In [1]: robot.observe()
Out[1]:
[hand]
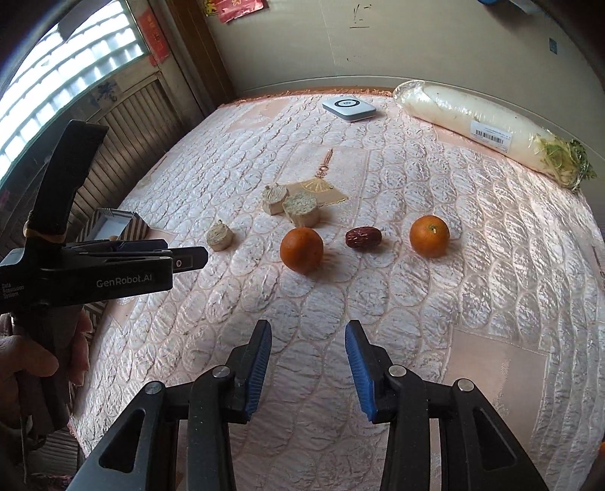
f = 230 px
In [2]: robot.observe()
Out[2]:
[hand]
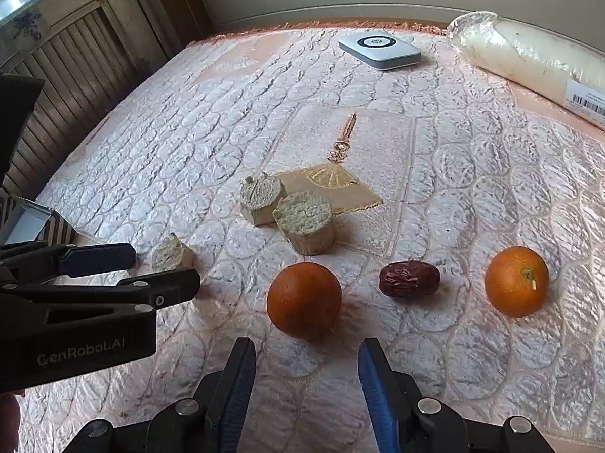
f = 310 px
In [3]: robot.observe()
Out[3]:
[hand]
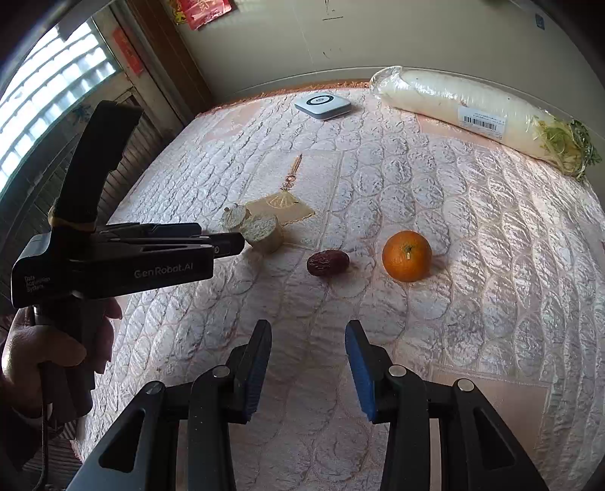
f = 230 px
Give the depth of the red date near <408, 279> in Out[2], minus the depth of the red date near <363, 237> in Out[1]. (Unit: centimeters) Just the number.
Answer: -4.0
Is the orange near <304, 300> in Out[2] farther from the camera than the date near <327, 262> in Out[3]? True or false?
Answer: false
